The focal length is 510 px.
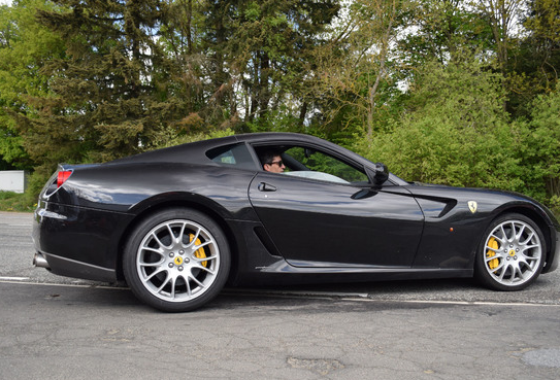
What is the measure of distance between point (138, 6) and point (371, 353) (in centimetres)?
2624

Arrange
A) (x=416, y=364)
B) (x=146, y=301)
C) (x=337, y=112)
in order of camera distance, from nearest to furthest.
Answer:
(x=416, y=364) → (x=146, y=301) → (x=337, y=112)

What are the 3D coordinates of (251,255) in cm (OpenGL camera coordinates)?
(-22, -50, -388)

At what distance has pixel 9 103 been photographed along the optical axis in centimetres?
3693

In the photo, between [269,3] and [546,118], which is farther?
[269,3]

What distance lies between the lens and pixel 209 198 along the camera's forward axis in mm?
3829

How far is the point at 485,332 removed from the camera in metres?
3.27

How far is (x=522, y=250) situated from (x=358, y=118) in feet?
68.7

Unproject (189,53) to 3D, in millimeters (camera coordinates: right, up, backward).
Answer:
(-5397, 8157, -30592)

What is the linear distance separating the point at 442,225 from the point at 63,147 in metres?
27.2

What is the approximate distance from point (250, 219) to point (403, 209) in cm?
130

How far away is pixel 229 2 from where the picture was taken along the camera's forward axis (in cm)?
2748

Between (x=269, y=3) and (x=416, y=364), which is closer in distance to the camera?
(x=416, y=364)

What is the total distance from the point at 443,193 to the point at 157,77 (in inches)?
1002

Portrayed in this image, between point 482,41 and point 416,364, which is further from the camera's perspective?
point 482,41

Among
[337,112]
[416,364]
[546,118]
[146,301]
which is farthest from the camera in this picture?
[337,112]

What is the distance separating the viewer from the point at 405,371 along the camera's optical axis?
8.43 ft

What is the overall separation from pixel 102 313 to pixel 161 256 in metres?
0.58

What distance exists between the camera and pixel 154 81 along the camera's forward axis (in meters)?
27.9

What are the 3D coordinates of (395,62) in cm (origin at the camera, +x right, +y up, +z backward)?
(557, 616, -2474)

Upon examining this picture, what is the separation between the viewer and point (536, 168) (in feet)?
54.1

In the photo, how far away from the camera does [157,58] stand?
88.3ft

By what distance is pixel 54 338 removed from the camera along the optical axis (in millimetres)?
3094
